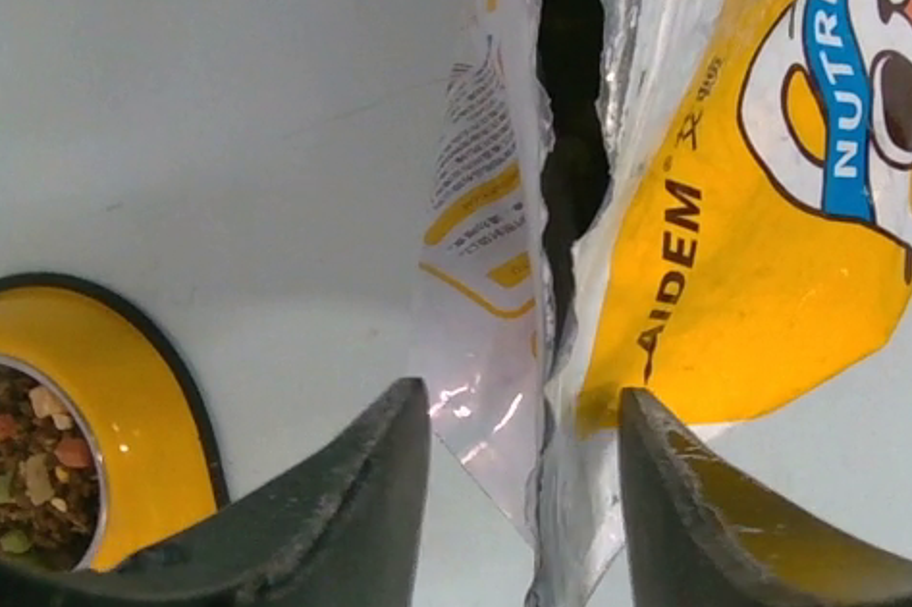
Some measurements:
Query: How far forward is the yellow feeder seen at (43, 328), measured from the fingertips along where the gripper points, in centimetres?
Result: 19.1
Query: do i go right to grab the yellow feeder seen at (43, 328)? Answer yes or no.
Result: no
